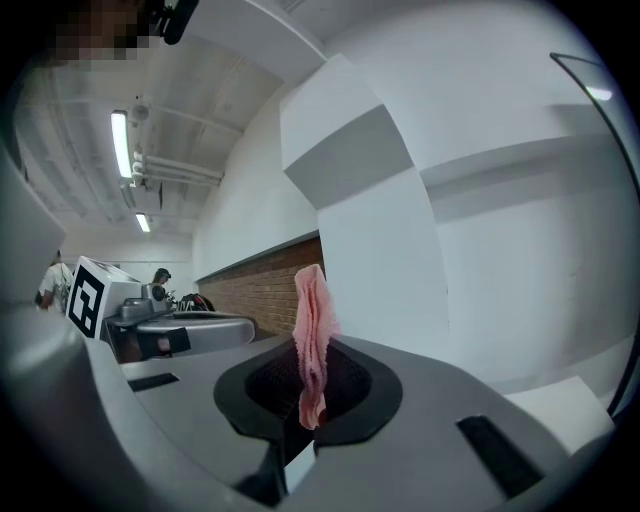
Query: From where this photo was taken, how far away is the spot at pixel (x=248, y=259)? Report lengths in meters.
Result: 1.267 m.
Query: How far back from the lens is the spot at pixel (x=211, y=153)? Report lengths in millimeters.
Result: 1671 mm.
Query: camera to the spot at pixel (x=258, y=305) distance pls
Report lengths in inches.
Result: 52.7 in.
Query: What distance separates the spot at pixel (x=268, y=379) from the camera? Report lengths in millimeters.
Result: 62 mm.
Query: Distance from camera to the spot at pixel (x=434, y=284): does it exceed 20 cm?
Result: Yes.
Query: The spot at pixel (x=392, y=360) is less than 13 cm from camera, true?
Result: Yes.
